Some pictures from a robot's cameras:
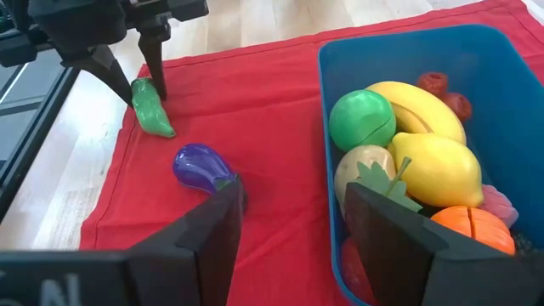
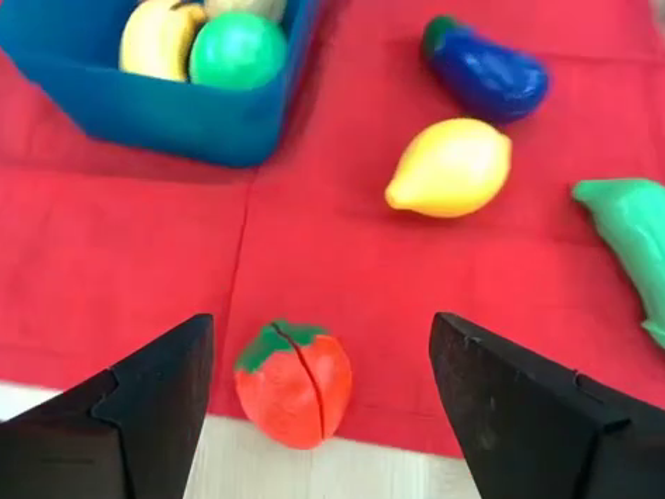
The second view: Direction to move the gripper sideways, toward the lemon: right.
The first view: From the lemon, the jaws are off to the left as seen in the photo.
